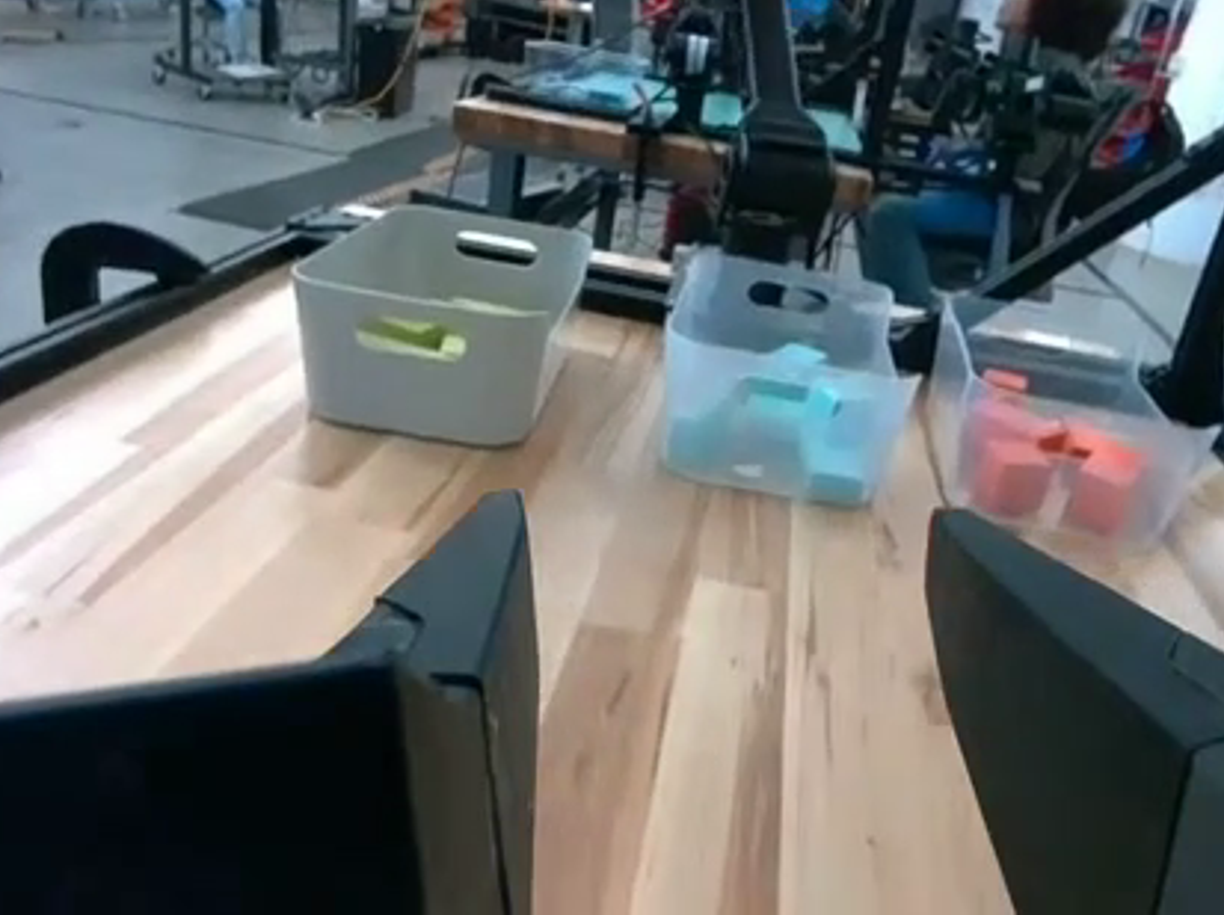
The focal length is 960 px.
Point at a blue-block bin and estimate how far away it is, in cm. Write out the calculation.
Position in the image: (789, 395)
Endpoints: (664, 359), (908, 405)
Size in the image = sqrt((908 - 664)^2 + (405 - 359)^2) = 248 px
Actual size ≈ 13.1 cm
Distance from the camera = focal length * actual size / size in the image = 960 * 13.1 / 248 = 50.7 cm
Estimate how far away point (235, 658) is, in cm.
34.4
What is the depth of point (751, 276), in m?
0.68
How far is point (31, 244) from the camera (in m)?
3.03
